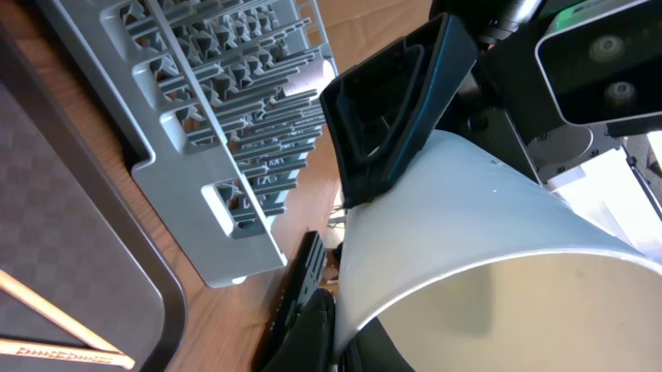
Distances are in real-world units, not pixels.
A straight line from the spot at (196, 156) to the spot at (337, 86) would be 18.4 cm long.
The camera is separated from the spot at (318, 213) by 73.4 cm.
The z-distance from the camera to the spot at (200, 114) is 26.7 cm.
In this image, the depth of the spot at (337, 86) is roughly 14.2 cm.
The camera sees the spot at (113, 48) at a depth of 24.2 cm.
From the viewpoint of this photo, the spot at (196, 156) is 28.3 cm away.
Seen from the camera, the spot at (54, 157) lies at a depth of 23.9 cm.
